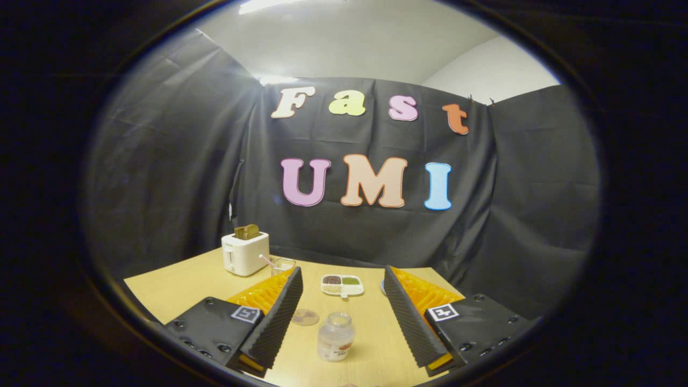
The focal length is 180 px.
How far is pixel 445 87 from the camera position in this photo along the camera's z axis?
108.4 cm

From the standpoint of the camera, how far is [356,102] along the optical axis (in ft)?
3.281

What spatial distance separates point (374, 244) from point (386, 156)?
1.799 feet

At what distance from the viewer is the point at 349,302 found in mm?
462

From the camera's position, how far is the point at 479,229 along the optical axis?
0.748m

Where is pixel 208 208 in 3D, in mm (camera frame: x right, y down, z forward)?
(-823, 54, 796)

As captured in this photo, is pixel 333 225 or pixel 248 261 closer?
pixel 248 261

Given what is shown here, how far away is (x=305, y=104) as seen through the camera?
3.392ft

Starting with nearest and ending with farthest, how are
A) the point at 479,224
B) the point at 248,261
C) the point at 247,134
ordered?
the point at 248,261
the point at 479,224
the point at 247,134

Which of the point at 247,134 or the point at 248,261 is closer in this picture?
the point at 248,261

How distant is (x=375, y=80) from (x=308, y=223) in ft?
4.054

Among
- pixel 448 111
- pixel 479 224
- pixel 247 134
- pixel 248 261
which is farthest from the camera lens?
pixel 247 134

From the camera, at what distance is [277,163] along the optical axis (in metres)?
1.006

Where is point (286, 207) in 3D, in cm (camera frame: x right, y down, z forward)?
(-35.8, 4.6, 97.4)

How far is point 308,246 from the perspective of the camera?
952 millimetres

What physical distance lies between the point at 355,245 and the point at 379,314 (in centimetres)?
51.7

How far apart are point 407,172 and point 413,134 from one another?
276mm

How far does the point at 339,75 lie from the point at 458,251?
166.6 centimetres

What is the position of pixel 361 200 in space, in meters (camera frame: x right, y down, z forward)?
(0.068, 0.000, 0.909)

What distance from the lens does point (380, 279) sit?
0.633 m

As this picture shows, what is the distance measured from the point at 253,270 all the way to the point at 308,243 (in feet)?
1.358

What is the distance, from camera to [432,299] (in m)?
0.082

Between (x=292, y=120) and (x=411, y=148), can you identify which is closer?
(x=411, y=148)
